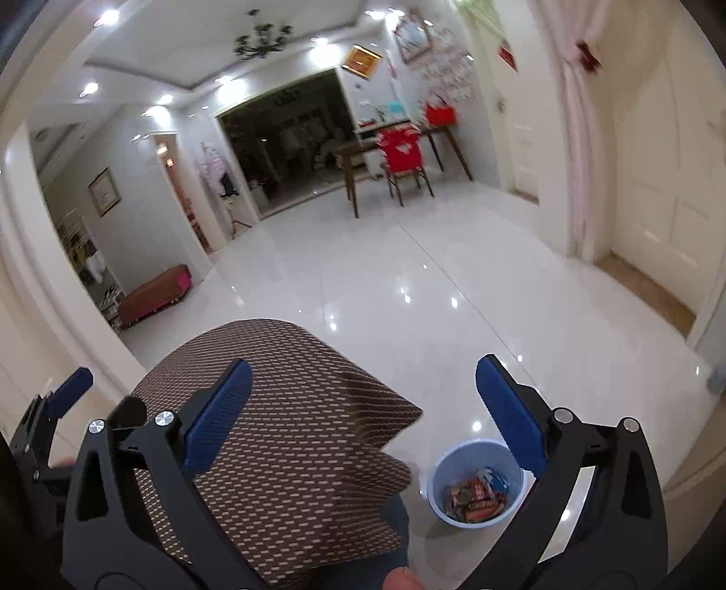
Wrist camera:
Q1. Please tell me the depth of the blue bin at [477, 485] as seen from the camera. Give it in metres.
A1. 0.610 metres.

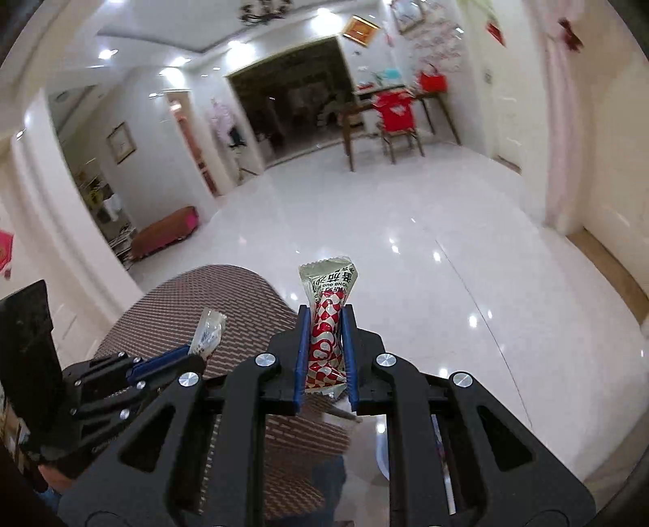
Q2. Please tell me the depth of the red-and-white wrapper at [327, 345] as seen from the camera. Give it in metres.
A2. 0.114 metres.

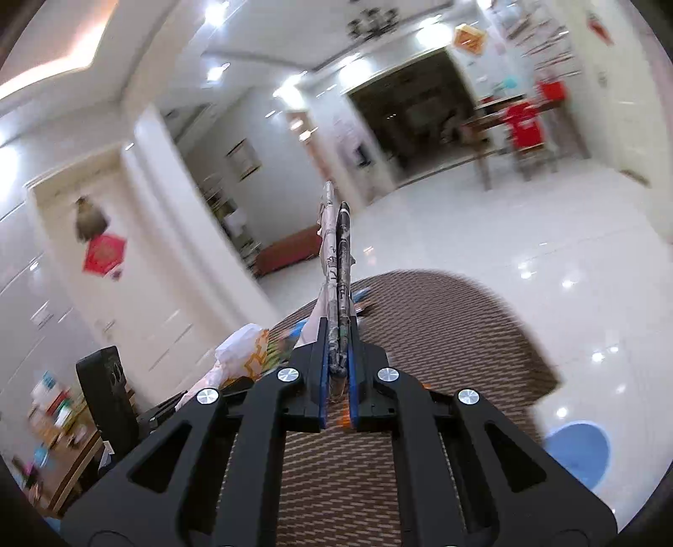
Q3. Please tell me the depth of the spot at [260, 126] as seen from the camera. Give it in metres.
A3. 3.210 metres.

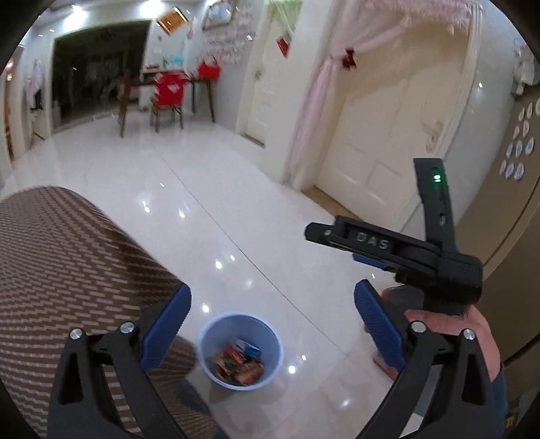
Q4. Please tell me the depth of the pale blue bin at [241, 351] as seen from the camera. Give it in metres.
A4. 0.668 metres.

